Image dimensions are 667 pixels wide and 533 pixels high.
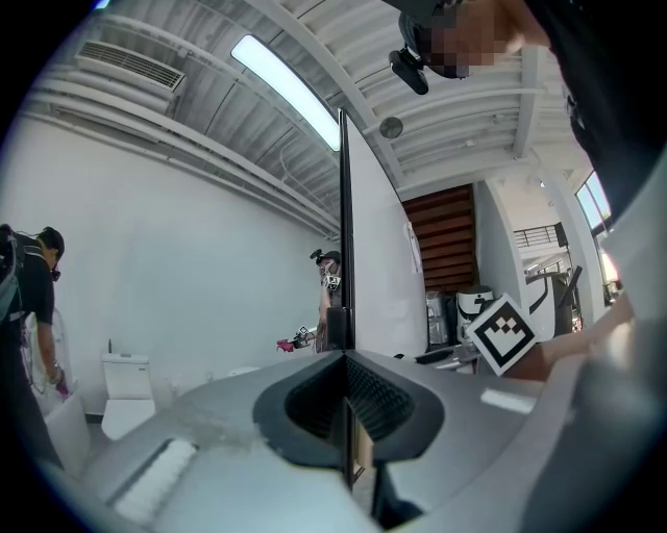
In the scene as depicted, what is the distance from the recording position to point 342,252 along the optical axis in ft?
0.769

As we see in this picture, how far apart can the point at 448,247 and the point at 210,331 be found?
3.760 meters

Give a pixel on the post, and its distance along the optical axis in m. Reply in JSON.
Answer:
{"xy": [344, 240], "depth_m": 0.237}

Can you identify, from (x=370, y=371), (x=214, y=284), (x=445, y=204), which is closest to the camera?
(x=370, y=371)

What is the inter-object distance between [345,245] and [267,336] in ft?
6.455

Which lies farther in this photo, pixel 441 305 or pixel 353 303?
pixel 441 305

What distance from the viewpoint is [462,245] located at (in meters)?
2.486

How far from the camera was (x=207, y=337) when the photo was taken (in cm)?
120.9

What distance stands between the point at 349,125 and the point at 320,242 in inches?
107.89

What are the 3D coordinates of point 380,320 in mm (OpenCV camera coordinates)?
(90, 106, 304)

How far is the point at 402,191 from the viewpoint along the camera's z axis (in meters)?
1.760

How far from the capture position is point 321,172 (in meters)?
1.868

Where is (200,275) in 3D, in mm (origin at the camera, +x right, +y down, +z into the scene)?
(-1369, 74, 1293)

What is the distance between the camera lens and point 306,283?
2.550 metres

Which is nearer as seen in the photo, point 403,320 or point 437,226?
point 403,320

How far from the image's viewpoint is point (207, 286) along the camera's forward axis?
1335 millimetres

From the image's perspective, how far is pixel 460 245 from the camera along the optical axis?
2500 millimetres

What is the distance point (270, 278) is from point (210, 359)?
3.905 feet
